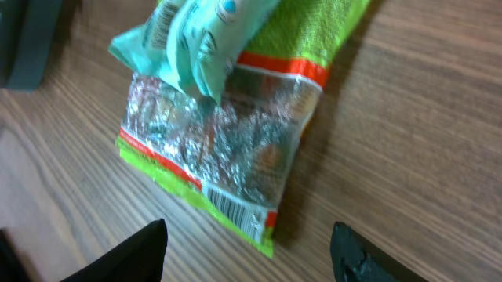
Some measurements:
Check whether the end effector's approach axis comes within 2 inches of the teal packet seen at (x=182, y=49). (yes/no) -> no
